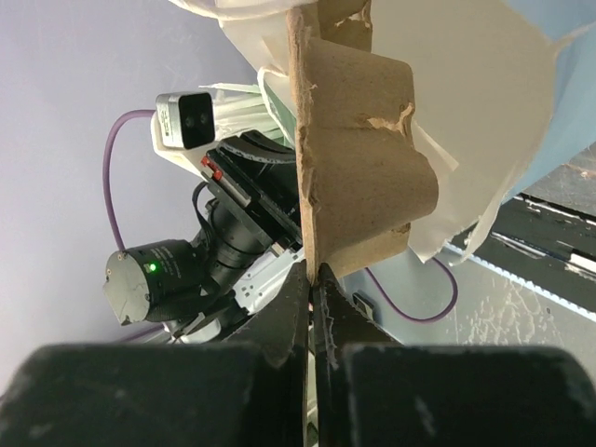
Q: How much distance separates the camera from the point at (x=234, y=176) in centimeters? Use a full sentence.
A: Relative to the camera, the point at (x=234, y=176) sits at a depth of 30.5 cm.
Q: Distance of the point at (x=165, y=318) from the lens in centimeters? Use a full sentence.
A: From where the picture was taken, the point at (x=165, y=318) is about 33.8 cm away.
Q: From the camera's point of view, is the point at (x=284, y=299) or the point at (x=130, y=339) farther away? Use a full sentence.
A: When the point at (x=130, y=339) and the point at (x=284, y=299) are compared by camera distance, the farther is the point at (x=130, y=339).
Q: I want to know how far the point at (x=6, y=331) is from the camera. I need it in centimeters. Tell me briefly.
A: The point at (x=6, y=331) is at a depth of 70.0 cm.
